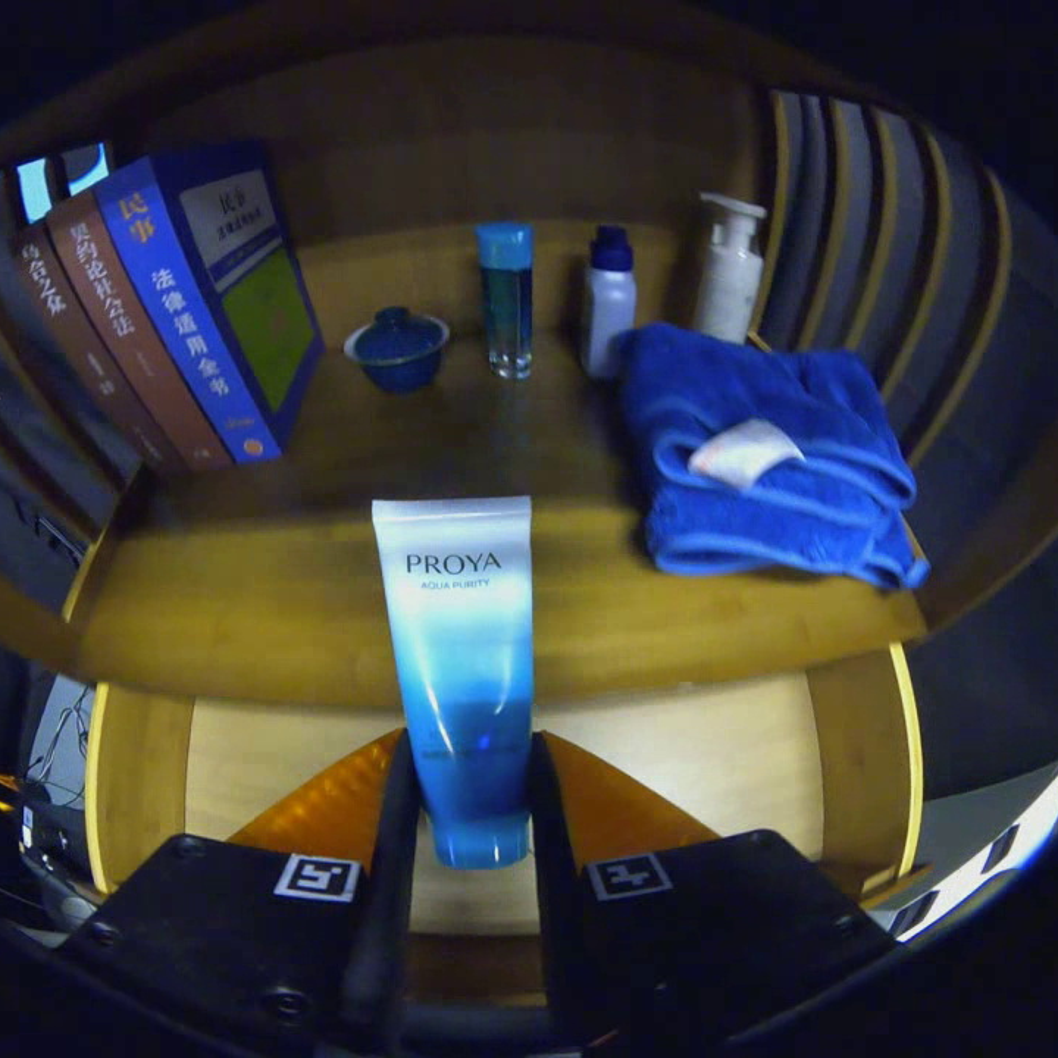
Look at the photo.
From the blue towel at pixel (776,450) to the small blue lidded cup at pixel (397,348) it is 24.8 cm.
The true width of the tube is 3.2 cm.
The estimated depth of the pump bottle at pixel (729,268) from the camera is 25.0 cm.
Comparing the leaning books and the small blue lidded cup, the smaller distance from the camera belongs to the leaning books.
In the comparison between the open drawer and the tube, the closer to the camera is the tube.
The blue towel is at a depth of 18.4 cm.
